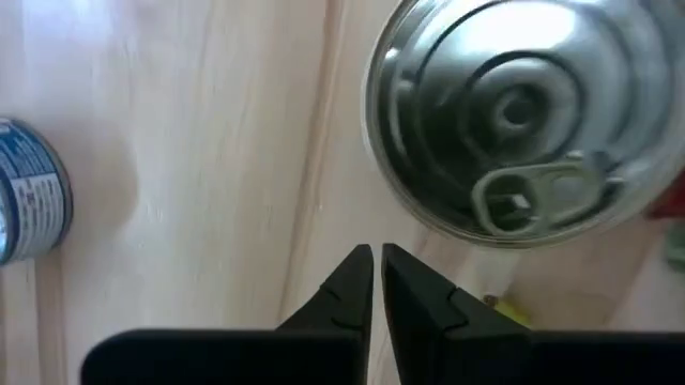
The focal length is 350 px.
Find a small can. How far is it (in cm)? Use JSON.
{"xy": [36, 204], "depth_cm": 18.0}
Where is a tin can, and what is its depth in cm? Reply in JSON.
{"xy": [524, 91], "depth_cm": 13.0}
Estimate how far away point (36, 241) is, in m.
0.186
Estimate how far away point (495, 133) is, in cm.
13.7
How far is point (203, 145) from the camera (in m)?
0.169
